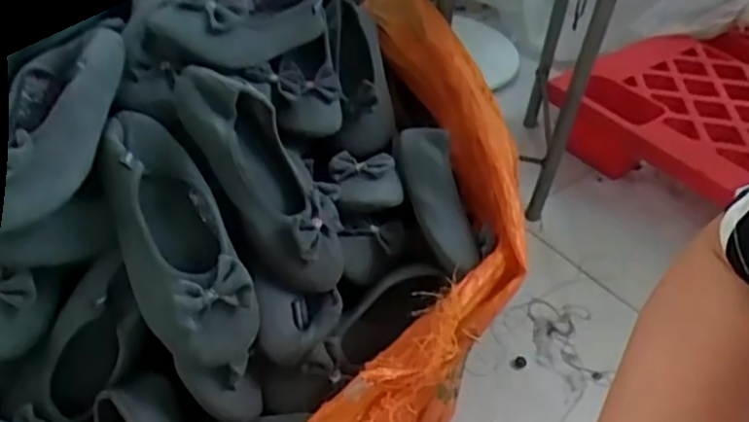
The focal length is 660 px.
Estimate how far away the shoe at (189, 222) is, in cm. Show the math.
Opposite edges: (117, 113), (232, 363)
Real size parallel to the image plane ≈ 25.3 cm
Apparent size = √((232 - 117)² + (363 - 113)²) = 275 px
Distance = focal length · real size / apparent size = 660 · 25.3 / 275 = 60.7 cm
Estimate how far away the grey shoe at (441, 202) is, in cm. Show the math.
Opposite edges: (418, 128), (458, 274)
Real size parallel to the image plane ≈ 17.5 cm
Apparent size = √((458 - 418)² + (274 - 128)²) = 151 px
Distance = focal length · real size / apparent size = 660 · 17.5 / 151 = 76.5 cm
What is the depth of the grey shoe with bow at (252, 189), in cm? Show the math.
Opposite edges: (201, 66), (321, 292)
Real size parallel to the image plane ≈ 25.2 cm
Apparent size = √((321 - 201)² + (292 - 66)²) = 256 px
Distance = focal length · real size / apparent size = 660 · 25.2 / 256 = 65.0 cm
